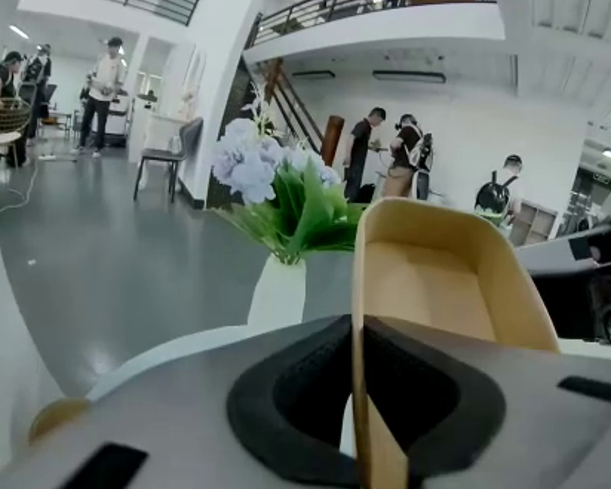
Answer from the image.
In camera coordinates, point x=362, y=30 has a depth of 202.7 centimetres.
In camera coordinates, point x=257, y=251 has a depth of 173.2 centimetres.
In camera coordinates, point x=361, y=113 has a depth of 342.5 centimetres.
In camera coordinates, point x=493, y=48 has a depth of 116.0 centimetres.
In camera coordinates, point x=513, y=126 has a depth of 183.6 centimetres.
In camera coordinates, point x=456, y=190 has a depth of 257.9 centimetres.
